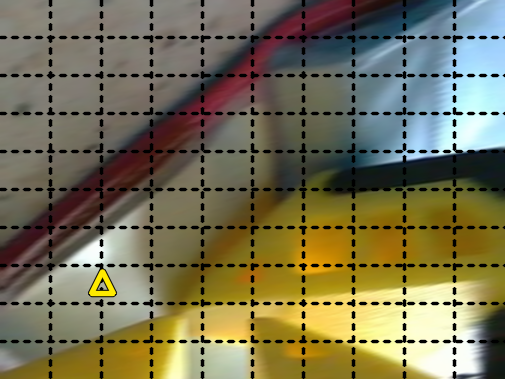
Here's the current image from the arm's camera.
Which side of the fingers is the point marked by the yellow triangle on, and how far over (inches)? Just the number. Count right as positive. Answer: -0.8
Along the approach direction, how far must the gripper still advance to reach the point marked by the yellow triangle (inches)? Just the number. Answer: 0.4
